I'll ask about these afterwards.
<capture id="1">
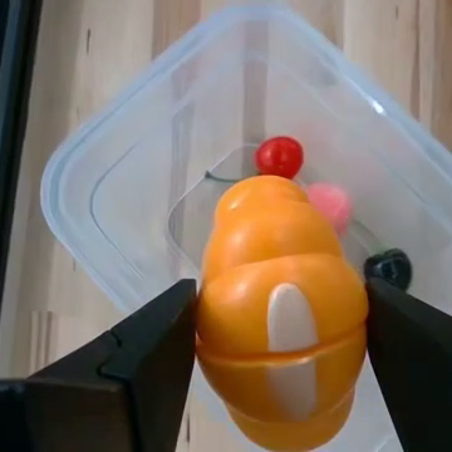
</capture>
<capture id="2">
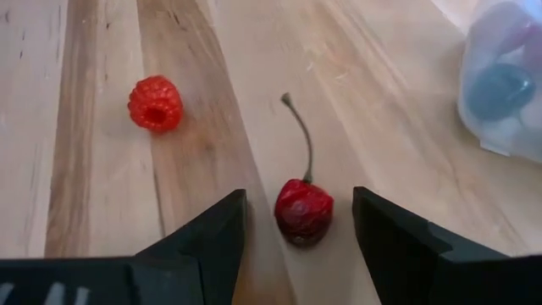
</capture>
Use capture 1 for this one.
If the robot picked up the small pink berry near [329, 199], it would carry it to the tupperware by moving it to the left in the frame.
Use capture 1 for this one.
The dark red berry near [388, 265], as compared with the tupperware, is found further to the right in the image.
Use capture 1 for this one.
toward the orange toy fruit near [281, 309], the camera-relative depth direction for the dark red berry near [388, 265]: closer
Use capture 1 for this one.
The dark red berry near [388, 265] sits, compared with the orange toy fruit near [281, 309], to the right in the photo.
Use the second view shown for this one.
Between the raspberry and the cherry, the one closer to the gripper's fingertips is the cherry.
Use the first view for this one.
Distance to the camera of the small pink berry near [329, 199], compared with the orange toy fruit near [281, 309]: farther.
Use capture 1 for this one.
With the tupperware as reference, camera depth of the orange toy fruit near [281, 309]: closer.
